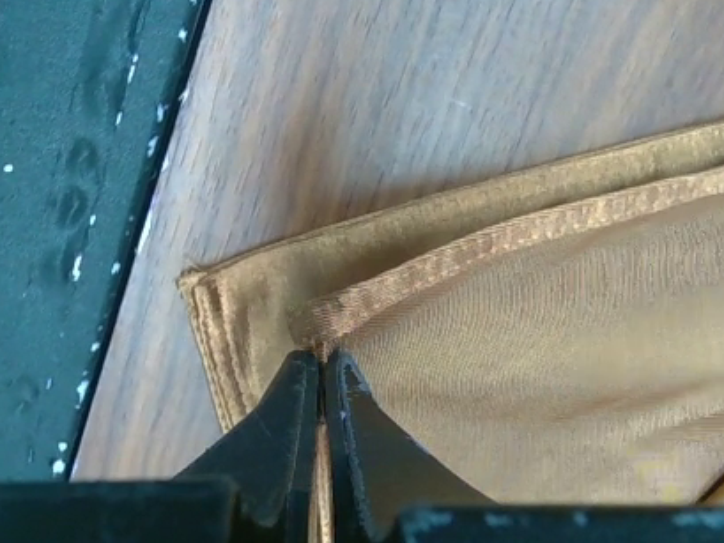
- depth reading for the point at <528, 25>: 16.3cm
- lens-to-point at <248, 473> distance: 8.1cm
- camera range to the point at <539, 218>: 17.4cm
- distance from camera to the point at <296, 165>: 16.6cm
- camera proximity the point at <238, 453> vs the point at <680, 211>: The point at <238, 453>
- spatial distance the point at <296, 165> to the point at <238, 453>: 9.2cm
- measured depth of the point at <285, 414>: 10.3cm
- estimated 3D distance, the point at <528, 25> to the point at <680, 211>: 6.3cm
